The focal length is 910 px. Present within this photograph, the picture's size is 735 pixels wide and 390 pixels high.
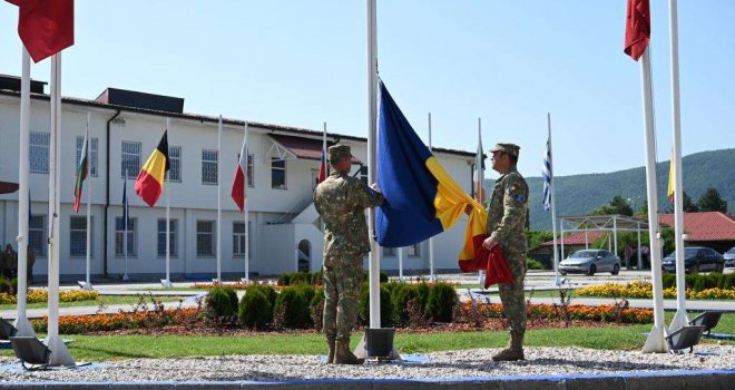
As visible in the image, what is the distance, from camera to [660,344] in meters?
10.3

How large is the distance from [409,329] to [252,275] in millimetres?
32724

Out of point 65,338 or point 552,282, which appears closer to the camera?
point 65,338

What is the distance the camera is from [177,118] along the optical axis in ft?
146

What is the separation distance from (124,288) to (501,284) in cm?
2573

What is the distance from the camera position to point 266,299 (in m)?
15.4

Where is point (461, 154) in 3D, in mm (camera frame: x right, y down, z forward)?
(6145, -2654, 59125)

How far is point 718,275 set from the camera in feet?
81.6

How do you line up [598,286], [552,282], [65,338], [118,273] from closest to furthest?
[65,338]
[598,286]
[552,282]
[118,273]

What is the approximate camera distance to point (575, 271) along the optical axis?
47625 millimetres

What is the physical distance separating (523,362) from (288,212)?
41.2m

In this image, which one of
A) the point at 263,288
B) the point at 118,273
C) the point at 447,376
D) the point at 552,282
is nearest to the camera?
the point at 447,376

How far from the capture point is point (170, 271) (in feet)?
146

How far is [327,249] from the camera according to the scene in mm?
9359

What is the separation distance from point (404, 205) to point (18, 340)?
4.19m

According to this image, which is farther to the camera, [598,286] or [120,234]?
[120,234]

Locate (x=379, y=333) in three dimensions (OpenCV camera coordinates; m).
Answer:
(0.12, 1.46, 9.55)

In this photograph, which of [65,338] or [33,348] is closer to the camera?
[33,348]

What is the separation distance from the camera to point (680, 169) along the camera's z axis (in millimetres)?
11023

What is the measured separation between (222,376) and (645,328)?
781 cm

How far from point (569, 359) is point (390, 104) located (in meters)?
3.42

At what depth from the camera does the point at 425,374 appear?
8539 mm

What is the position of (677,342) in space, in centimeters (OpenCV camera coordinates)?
(347, 165, 1012)
